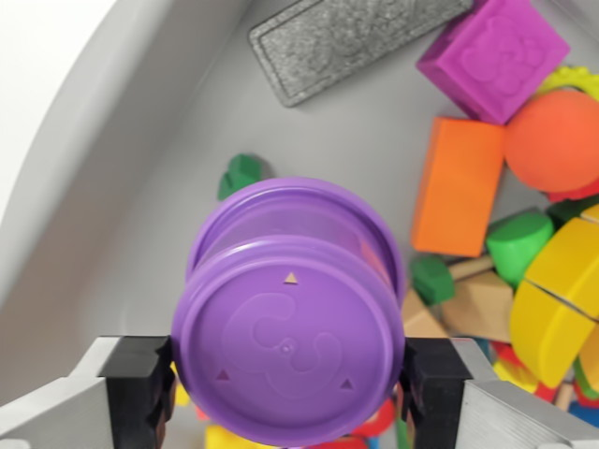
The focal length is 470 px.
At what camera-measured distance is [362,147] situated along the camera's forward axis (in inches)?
12.99

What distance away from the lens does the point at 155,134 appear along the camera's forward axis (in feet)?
0.947

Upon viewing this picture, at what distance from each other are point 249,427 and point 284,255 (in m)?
0.045

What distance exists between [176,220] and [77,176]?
0.378 ft

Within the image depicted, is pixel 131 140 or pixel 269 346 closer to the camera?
pixel 269 346

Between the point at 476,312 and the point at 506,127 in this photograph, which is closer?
the point at 506,127

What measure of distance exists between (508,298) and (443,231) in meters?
0.064

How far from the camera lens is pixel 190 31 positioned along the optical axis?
0.775ft

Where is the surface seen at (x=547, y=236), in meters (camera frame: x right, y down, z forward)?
(0.157, 0.007, 0.311)

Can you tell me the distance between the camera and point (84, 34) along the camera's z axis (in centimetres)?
30.3

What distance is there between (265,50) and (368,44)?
6.1cm

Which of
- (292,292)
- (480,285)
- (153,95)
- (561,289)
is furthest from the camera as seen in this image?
(480,285)

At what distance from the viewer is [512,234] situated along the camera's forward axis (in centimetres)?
32.3

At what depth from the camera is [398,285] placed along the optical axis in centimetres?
14.0

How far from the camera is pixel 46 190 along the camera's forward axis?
220 mm

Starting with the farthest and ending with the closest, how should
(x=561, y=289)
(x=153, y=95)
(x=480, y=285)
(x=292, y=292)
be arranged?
(x=480, y=285), (x=561, y=289), (x=153, y=95), (x=292, y=292)

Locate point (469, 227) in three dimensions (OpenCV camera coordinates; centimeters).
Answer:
(11.2, 0.1, 32.7)

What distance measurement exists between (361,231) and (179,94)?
19.9 centimetres

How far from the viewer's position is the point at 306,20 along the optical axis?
28.0 centimetres

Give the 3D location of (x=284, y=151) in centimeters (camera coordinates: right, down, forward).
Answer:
(-1.6, -5.2, 32.8)

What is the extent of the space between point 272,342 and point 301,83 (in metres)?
0.215

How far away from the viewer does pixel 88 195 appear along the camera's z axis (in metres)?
0.252

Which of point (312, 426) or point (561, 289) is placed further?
point (561, 289)
